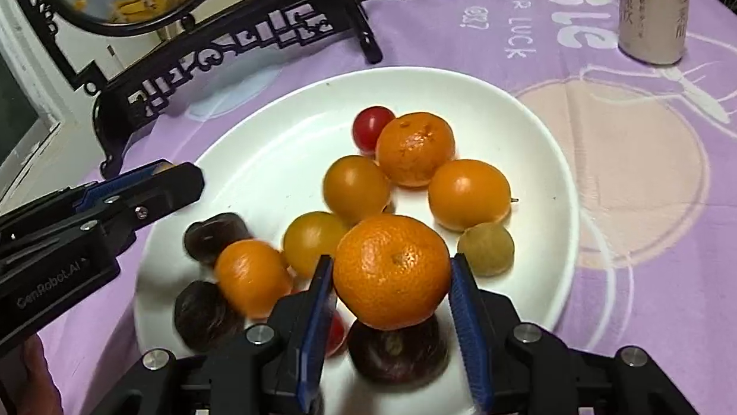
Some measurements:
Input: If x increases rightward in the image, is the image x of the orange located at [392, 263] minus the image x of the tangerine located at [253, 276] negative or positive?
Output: positive
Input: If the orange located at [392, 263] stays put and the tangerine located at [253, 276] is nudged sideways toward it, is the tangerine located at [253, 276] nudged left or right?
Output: right
